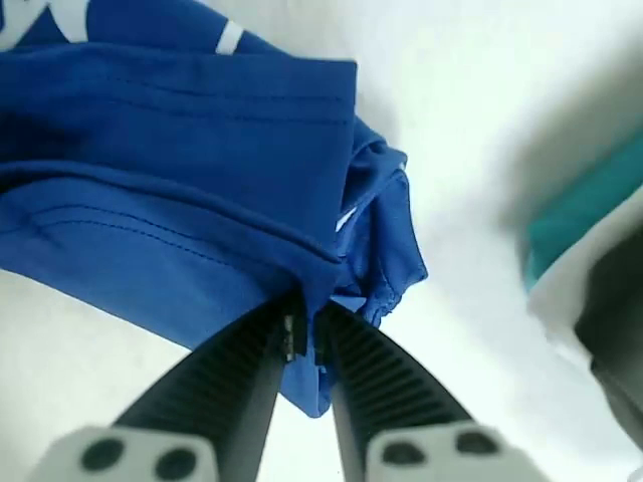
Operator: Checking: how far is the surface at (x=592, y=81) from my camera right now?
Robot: Around 6.0 in.
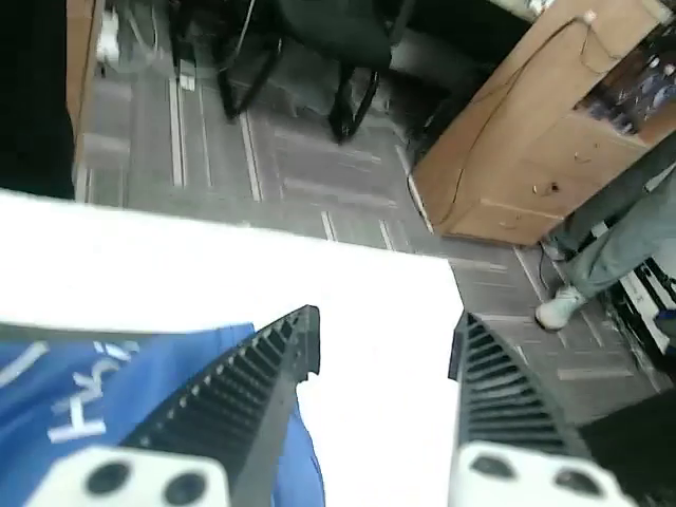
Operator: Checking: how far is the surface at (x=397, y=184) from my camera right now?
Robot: Around 74.5 in.
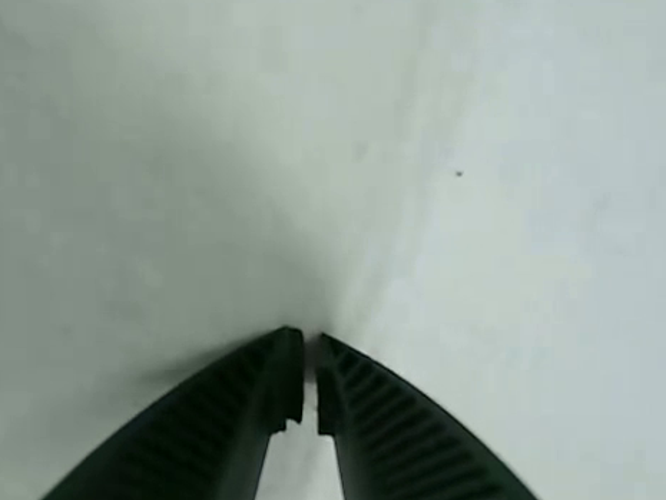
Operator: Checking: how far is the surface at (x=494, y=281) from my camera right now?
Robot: Around 5.8 in.
